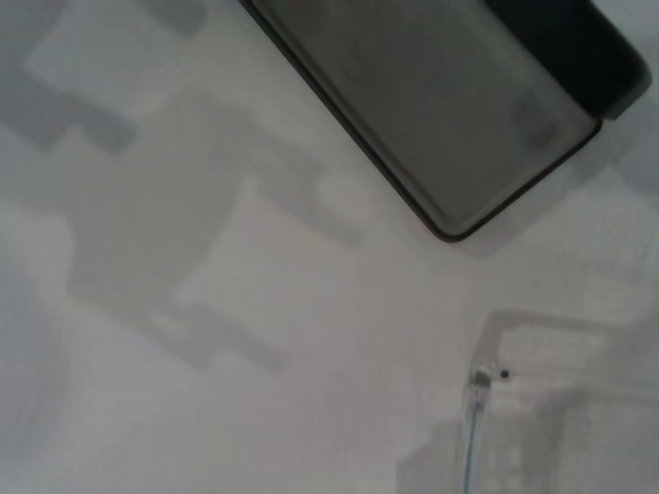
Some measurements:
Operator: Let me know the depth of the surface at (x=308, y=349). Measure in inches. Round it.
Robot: 9 inches
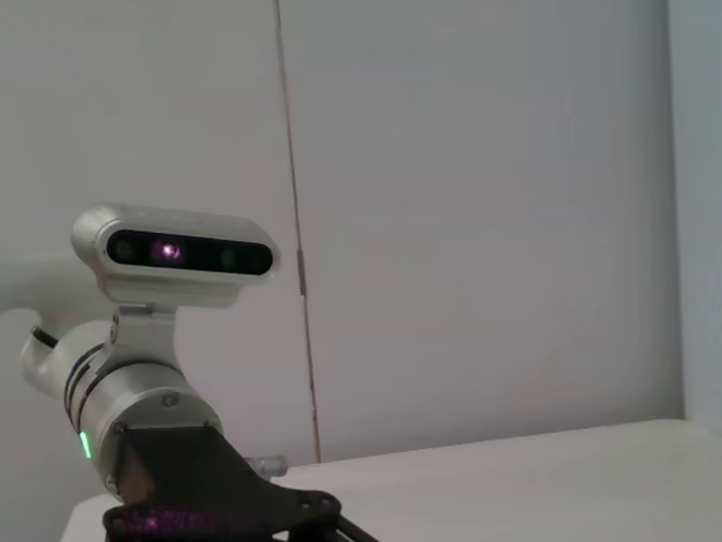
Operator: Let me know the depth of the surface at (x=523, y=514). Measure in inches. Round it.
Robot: 26 inches
